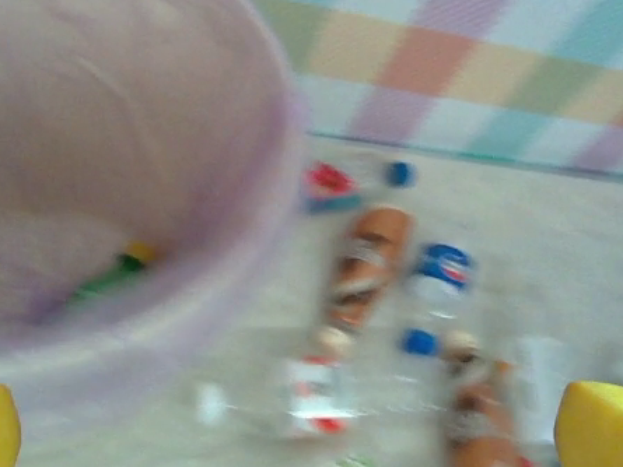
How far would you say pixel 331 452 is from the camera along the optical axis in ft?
1.611

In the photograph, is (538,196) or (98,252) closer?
(98,252)

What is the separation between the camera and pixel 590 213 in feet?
2.544

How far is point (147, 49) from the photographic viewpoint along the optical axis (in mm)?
343

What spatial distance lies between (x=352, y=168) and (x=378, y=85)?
10.1 centimetres

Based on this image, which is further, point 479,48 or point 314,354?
point 479,48

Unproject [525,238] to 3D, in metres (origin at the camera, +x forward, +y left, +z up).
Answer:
(0.707, -0.269, -0.005)

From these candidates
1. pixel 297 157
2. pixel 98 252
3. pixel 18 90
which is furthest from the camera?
pixel 98 252

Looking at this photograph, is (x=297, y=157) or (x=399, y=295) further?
(x=399, y=295)

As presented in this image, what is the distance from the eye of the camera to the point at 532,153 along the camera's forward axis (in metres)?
0.790

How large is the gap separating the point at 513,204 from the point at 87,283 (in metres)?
0.532

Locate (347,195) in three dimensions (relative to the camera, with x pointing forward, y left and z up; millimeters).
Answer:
(583, -38, 41)

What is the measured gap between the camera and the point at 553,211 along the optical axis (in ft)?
2.466

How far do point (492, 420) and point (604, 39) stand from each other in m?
0.431

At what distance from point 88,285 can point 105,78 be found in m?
0.188

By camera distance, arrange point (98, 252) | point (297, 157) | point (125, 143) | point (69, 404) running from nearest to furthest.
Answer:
1. point (69, 404)
2. point (297, 157)
3. point (125, 143)
4. point (98, 252)

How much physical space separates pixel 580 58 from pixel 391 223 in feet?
1.008

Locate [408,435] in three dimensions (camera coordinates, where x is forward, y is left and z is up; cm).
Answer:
(52.4, -8.9, -18.7)

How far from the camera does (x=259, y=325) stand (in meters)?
0.525

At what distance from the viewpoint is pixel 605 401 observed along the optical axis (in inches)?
3.34

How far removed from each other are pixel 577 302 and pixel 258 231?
58.0 cm

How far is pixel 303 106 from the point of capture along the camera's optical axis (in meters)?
0.270

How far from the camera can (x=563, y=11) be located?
1.878 feet
